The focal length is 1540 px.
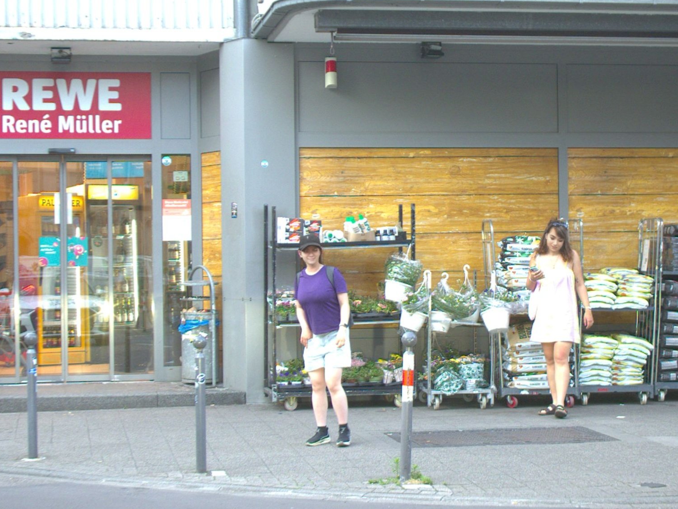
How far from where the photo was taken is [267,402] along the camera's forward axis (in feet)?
48.1

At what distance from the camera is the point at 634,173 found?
1535 centimetres

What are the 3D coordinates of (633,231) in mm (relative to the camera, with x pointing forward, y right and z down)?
(15366, 2926, -228)

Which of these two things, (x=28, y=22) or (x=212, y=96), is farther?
(x=212, y=96)

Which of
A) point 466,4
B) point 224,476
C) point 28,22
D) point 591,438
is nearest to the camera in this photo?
point 224,476

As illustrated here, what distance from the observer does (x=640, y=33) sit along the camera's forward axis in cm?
1363

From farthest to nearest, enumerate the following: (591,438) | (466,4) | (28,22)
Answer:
(28,22) → (466,4) → (591,438)

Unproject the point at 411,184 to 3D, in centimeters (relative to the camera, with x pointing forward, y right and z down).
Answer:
(1498, 70, -68)

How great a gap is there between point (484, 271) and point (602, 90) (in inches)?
84.3

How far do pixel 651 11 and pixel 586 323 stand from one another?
2.75m

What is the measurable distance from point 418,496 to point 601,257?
630 cm

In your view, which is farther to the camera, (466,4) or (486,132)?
(486,132)

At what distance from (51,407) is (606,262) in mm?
5592

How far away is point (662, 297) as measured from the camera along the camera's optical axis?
14325mm

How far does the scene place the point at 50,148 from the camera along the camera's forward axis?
15.4 m

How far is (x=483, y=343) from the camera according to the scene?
15.1 m

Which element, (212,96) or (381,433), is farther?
(212,96)

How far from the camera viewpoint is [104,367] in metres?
17.9

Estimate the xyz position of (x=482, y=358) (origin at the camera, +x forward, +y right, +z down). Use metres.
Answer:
(14.33, 1.33, 0.96)

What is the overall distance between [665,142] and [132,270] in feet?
22.4

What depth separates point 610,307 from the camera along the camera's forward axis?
46.9 feet

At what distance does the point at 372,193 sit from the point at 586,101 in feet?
7.65

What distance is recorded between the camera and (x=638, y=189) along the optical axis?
1537 cm
